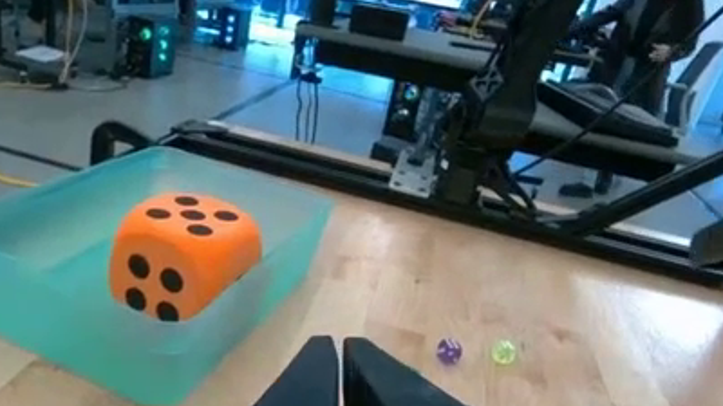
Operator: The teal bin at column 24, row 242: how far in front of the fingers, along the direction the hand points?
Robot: 30.4 cm
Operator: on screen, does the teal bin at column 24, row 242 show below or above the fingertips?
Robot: above
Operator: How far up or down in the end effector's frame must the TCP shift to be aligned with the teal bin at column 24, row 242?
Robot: down 8.1 cm
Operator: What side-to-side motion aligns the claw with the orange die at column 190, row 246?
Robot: left 6.8 cm
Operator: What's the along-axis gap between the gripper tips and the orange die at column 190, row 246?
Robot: 23.9 cm
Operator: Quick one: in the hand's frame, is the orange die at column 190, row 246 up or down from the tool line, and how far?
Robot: down 6.1 cm
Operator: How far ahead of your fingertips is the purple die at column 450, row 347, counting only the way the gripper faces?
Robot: 28.9 cm
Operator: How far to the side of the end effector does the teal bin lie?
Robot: left 20.1 cm
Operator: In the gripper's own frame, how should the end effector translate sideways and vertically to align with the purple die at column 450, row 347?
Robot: right 11.2 cm, down 15.7 cm
